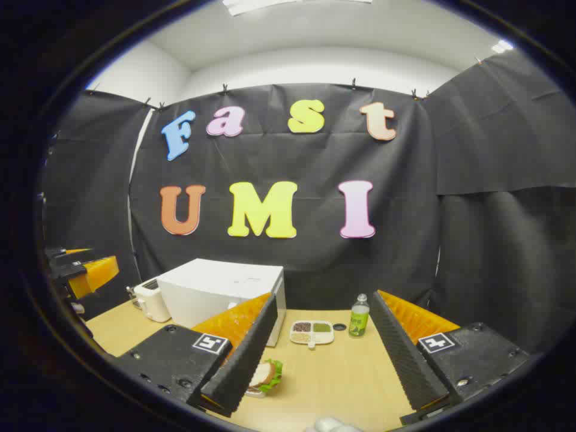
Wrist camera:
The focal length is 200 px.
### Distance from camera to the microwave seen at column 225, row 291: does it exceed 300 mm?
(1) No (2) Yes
(2) Yes

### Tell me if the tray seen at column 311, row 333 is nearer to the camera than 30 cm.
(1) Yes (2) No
(2) No

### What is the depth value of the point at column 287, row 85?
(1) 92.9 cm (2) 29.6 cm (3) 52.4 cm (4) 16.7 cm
(1) 92.9 cm

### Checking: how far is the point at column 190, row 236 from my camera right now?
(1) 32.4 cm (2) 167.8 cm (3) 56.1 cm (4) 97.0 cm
(4) 97.0 cm

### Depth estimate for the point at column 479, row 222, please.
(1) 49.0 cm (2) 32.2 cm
(1) 49.0 cm

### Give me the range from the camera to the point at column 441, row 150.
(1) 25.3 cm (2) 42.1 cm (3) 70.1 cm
(3) 70.1 cm

